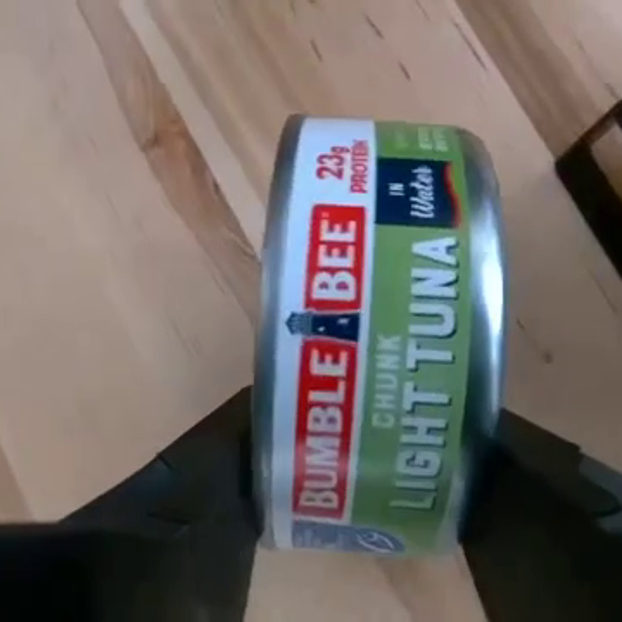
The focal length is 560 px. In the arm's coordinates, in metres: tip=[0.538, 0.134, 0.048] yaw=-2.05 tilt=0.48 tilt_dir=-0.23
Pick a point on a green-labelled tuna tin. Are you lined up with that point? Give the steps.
Green-labelled tuna tin: pixel (382, 337)
Where the gripper would land: (359, 407)
Gap right in the picture ~ 0.004 m
Gap up in the picture ~ 0.012 m
Picture right, in the arm's axes = (cos(yaw), sin(yaw)) = (cos(-2.05), sin(-2.05)) = (-0.461, -0.887)
Picture up, in the arm's axes = (-sin(yaw), cos(yaw)) = (0.887, -0.461)
Move = gap right * picture right + gap up * picture up = 0.004 * (-0.461, -0.887) + 0.012 * (0.887, -0.461) = (0.009, -0.009) m
New position = tip + move = (0.538, 0.134) + (0.009, -0.009) = (0.547, 0.125) m
Distance to move = sqrt(0.009**2 + (-0.009)**2) = 0.013 m
Lined up (within 0.02 m)? 0.013 < 0.02, so yes
